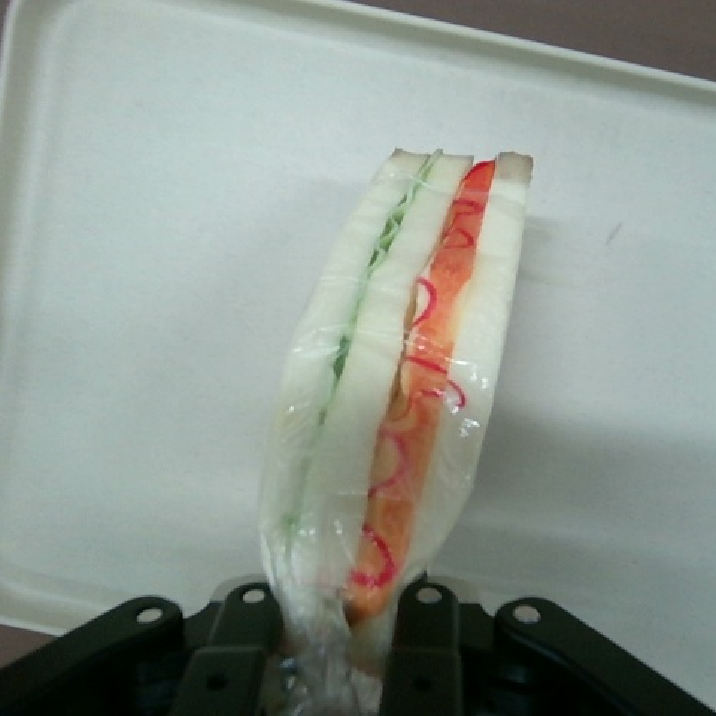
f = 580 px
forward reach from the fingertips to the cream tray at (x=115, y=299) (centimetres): 8.0
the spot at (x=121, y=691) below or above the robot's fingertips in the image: below
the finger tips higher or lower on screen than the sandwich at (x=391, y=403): lower
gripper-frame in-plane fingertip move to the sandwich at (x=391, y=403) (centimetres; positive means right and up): 1.0, 5.1
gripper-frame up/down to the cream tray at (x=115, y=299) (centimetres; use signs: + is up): 6.7
